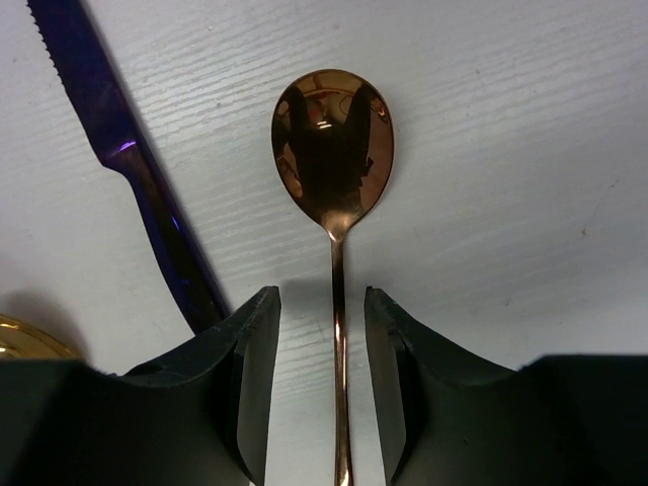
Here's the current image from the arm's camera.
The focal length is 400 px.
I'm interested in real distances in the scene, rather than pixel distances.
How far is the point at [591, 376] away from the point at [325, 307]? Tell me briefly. Around 125 mm, point to point.
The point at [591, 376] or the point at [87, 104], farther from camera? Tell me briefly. The point at [87, 104] is deeper.
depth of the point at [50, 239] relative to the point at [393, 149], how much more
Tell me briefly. Roughly 35 mm farther from the camera.
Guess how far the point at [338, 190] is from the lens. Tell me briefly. The point at [338, 190] sits about 133 mm away.
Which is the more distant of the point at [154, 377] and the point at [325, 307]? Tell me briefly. The point at [325, 307] lies farther out.
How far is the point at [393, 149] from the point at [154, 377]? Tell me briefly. Close to 95 mm.
